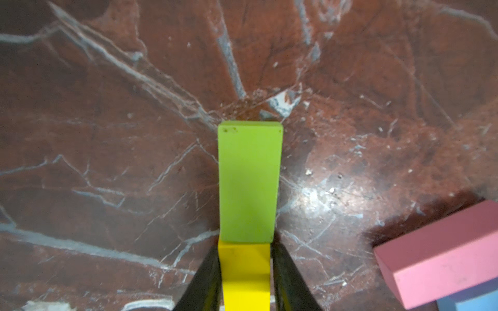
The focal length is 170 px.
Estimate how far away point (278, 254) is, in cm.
8.4
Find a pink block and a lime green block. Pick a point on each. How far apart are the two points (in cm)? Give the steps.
Pink block: at (441, 259), depth ≈ 8.1 cm
Lime green block: at (249, 140), depth ≈ 6.5 cm
Gap across the image ≈ 10.3 cm
Depth gap = 8.1 - 6.5 = 1.6 cm
Distance = sqrt(gap across the image^2 + depth gap^2) = sqrt(10.3^2 + 1.6^2) = 10.4 cm
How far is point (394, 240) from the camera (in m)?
0.093
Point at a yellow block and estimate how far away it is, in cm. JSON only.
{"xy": [244, 259], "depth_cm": 8.2}
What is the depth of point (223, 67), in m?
0.069
